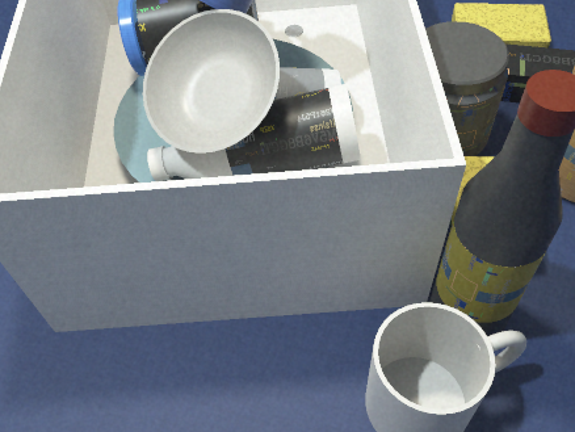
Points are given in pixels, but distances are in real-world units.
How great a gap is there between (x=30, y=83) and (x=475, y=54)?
35.9 centimetres

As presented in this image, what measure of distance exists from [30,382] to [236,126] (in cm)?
25.8

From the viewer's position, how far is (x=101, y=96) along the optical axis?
0.660m

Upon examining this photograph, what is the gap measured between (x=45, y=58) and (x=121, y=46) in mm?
205

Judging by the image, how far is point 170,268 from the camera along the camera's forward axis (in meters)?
0.434

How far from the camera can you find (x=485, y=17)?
667 mm

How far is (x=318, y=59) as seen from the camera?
64.5 centimetres

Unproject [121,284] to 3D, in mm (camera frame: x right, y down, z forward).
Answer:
(-120, 49, 447)

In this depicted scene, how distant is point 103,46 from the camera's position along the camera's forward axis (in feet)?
2.271

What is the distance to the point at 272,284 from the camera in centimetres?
46.0

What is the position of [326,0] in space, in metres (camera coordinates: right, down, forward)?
(0.044, -0.248, 0.726)

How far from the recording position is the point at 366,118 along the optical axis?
623mm

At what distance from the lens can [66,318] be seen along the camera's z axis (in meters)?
0.483

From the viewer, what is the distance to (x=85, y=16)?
0.637m

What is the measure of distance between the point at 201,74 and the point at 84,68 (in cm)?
15.7

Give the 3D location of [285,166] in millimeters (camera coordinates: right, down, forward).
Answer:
(-2, -42, 525)
